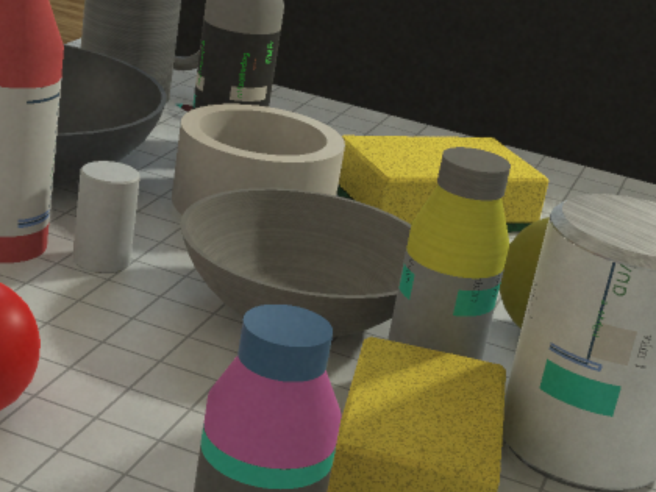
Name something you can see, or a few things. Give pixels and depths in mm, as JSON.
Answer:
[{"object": "bowl", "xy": [299, 253], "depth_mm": 723}, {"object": "sponge", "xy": [419, 447], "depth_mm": 514}, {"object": "mug", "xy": [138, 5], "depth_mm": 905}, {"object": "bottle", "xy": [455, 256], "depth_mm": 581}]

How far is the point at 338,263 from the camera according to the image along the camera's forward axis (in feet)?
2.36

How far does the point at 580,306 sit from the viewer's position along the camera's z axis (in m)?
0.54

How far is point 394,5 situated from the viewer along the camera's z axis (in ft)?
3.67

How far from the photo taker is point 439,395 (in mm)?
554

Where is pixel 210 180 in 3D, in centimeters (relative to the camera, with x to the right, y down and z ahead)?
(-6.6, -3.7, 75.3)

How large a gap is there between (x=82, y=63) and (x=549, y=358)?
1.421ft

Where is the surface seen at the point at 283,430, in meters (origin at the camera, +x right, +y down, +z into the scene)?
(-0.014, 0.060, 0.435)

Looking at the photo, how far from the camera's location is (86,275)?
2.239 feet

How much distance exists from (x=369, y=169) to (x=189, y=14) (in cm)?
44.0

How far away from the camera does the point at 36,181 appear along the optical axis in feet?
2.20

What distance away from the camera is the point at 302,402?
0.44 metres

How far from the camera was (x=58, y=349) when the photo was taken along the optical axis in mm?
609
